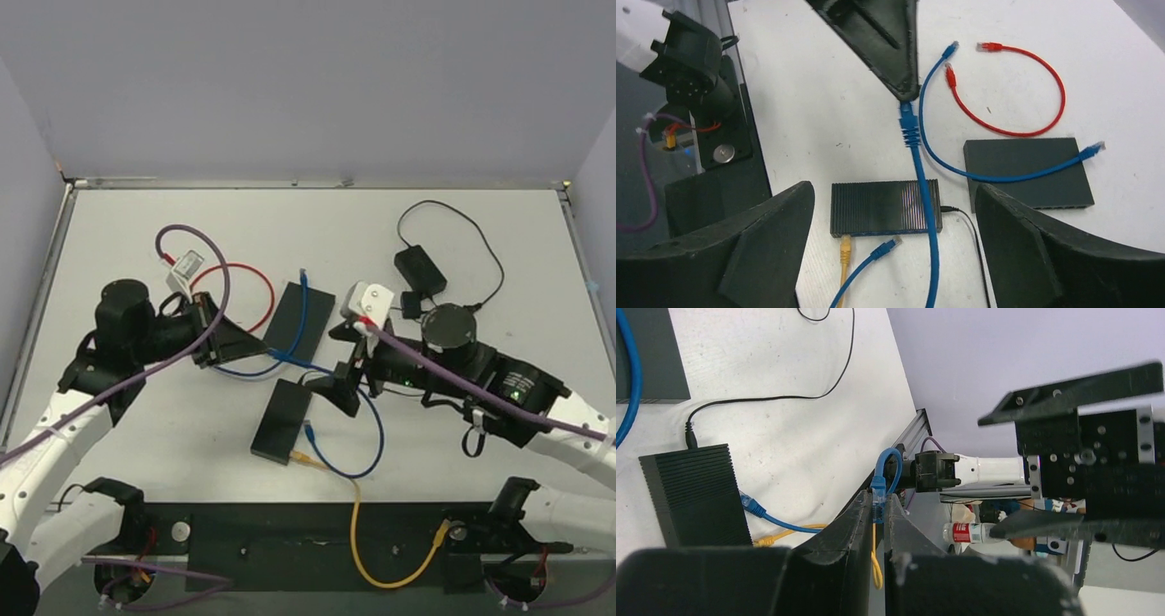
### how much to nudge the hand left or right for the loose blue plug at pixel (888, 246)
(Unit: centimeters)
left 1.1 cm

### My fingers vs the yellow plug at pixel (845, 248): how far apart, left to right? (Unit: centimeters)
left 6.4 cm

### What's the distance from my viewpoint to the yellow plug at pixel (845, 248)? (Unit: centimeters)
about 38.2 cm

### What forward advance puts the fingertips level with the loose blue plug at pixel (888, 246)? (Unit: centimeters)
about 7.8 cm

